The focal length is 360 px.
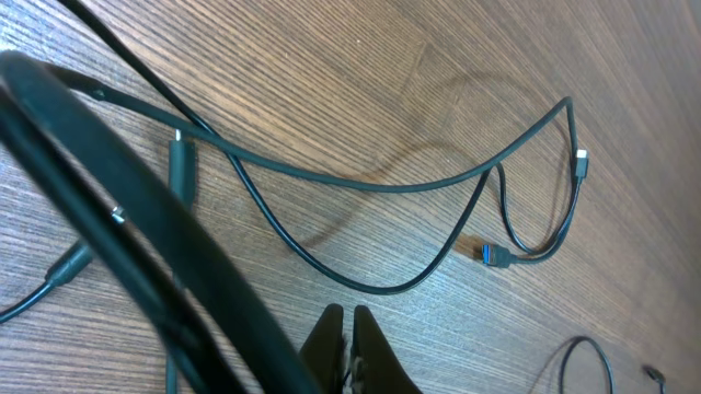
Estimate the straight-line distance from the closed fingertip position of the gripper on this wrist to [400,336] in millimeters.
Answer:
126

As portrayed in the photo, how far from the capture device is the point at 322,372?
6.0 cm

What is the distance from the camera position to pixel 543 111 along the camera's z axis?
0.878 feet

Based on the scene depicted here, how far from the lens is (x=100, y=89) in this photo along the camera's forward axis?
12.6cm

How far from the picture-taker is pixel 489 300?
0.812 ft

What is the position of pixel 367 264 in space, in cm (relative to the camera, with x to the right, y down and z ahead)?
(0.9, 3.6, 19.2)

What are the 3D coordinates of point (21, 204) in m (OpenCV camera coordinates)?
(-0.111, 0.002, 0.118)

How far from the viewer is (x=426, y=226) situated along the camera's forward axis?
0.698ft

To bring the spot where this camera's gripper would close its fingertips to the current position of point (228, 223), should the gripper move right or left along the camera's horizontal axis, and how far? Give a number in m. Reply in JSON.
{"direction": "left", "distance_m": 0.052}

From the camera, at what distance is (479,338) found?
24.5 cm

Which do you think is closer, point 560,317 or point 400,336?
point 400,336

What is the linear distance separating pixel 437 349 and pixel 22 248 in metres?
0.212

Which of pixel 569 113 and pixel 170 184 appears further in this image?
pixel 569 113

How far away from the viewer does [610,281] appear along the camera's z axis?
34.2 cm

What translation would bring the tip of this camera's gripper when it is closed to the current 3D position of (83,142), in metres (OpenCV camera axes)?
(-0.047, -0.044, -0.032)

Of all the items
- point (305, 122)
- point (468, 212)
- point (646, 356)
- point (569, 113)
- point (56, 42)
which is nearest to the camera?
point (56, 42)

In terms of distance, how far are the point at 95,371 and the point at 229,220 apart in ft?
0.241

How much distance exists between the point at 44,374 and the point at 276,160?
0.115 m

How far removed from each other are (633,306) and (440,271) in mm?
295

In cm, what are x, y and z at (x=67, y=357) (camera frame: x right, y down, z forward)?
(-10.3, 5.8, 12.7)

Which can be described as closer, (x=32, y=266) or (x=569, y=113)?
(x=32, y=266)

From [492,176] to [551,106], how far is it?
8.6cm

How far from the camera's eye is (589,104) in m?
0.301

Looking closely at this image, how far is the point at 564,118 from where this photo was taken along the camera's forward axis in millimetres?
283

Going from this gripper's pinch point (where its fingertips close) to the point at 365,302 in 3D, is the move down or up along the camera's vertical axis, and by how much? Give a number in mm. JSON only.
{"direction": "down", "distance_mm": 23}

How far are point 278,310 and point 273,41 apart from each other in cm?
12.4

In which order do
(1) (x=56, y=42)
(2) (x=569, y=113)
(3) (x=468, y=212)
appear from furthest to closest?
1. (2) (x=569, y=113)
2. (3) (x=468, y=212)
3. (1) (x=56, y=42)
